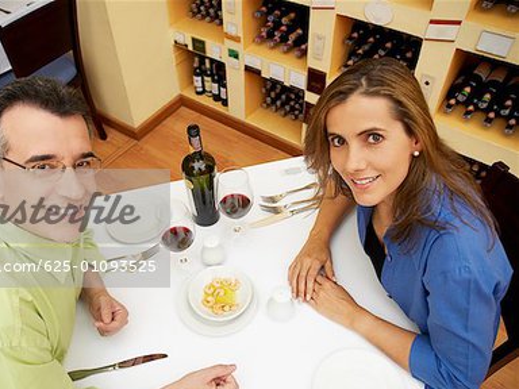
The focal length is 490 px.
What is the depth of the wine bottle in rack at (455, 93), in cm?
221.3
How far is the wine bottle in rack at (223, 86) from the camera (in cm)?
314.1
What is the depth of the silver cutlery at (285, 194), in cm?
148.5
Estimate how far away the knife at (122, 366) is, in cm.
114.7
